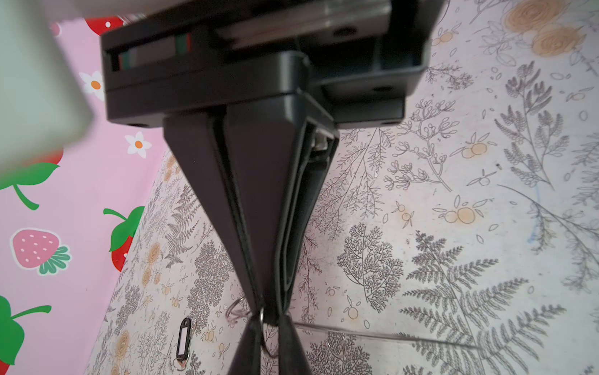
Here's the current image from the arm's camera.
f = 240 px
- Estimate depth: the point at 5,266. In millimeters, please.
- 362 mm
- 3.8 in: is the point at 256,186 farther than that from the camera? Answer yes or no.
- no
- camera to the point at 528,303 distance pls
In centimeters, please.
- 17.8 cm
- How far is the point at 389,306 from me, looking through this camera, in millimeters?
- 215 mm
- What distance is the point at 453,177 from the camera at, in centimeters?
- 23.1 cm
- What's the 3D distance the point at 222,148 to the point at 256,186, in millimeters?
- 15 mm
